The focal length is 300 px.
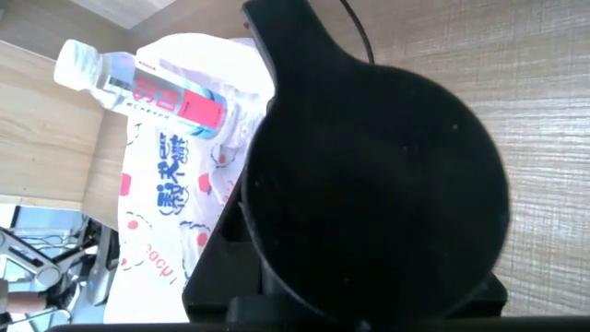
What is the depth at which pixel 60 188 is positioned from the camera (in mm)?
700

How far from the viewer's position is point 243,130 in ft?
1.249

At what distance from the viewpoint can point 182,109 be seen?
0.307 metres

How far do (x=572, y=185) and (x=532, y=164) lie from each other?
0.076ft

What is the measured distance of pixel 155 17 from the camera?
667 millimetres

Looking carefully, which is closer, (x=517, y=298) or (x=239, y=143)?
(x=517, y=298)

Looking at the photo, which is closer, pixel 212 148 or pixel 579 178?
pixel 579 178

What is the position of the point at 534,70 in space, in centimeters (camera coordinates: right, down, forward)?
(16.3, -6.4, 20.2)

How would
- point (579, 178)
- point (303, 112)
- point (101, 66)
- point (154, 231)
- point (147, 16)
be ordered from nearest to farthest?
1. point (303, 112)
2. point (579, 178)
3. point (101, 66)
4. point (154, 231)
5. point (147, 16)

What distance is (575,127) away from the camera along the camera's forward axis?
0.183m

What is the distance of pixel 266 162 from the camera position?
56mm

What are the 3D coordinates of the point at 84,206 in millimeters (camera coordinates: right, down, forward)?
(-504, 99, 724)

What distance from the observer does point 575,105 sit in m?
0.185

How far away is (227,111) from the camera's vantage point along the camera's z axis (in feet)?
1.166

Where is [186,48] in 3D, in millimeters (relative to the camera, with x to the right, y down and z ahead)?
(-111, -121, 313)

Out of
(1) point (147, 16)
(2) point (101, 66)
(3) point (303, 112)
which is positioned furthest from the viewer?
(1) point (147, 16)

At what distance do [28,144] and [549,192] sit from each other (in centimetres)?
87.7

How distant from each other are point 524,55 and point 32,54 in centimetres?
85.4

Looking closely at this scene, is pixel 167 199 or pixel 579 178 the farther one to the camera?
pixel 167 199

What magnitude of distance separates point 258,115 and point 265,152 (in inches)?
12.45

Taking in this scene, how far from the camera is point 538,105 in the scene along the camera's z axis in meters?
0.197

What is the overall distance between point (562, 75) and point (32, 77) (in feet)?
2.875

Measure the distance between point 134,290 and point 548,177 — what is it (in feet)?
1.196
